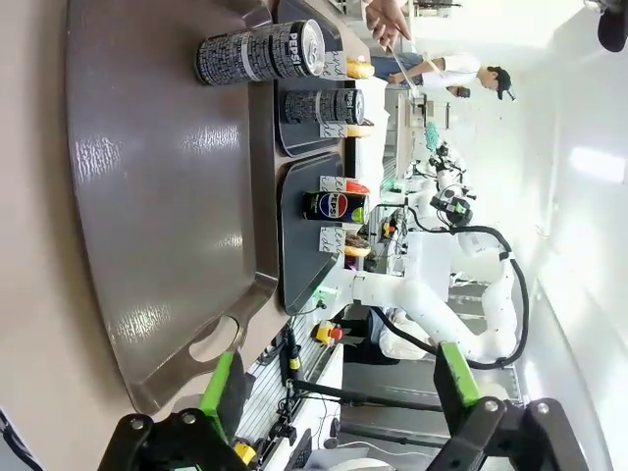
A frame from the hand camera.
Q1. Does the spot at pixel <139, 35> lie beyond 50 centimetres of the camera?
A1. No

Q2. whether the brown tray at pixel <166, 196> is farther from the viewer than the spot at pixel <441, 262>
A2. No

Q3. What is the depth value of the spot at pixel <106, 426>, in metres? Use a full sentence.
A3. The camera is separated from the spot at pixel <106, 426> by 0.237 metres.

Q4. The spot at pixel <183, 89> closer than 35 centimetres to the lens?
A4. Yes

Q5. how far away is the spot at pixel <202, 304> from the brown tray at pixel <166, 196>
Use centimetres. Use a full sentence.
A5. The segment joining the brown tray at pixel <166, 196> and the spot at pixel <202, 304> has a length of 12.8 centimetres.

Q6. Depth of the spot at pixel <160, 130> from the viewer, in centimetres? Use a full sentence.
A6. The distance between the lens and the spot at pixel <160, 130> is 26.8 centimetres.

